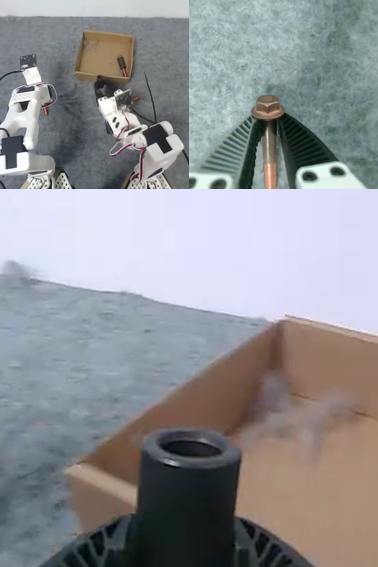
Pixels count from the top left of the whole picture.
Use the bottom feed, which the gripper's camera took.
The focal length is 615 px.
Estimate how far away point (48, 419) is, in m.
0.310
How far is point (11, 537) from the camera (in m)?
0.238
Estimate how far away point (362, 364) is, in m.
0.293
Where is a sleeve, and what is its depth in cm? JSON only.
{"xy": [188, 488], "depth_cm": 10.8}
